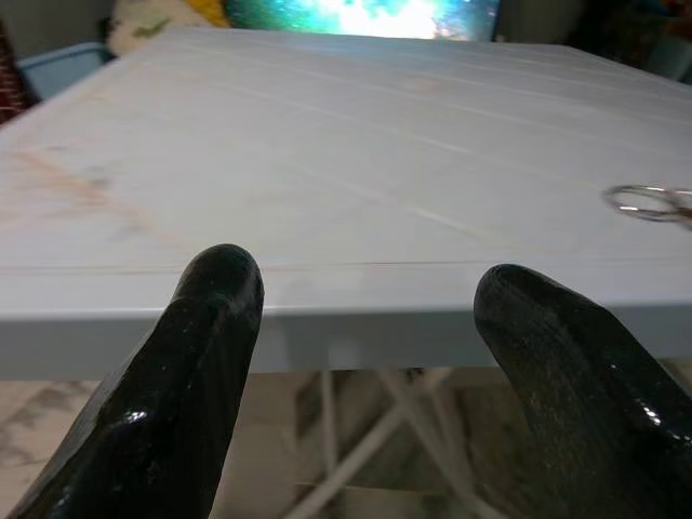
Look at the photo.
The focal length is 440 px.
Of point x=347, y=98 and point x=621, y=177, the one nearer the lens is point x=621, y=177.
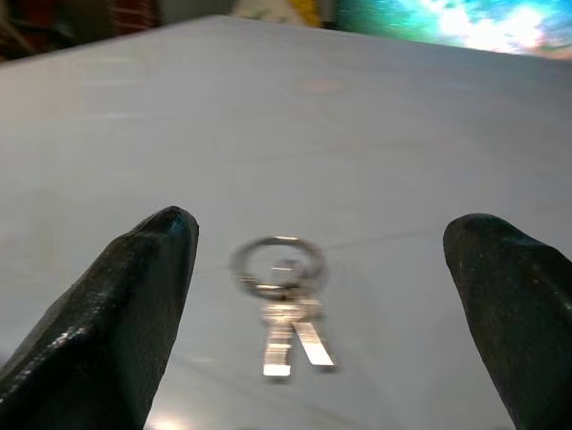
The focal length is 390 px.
Of point x=308, y=362 and point x=546, y=261, the one nearer the lens is point x=546, y=261.
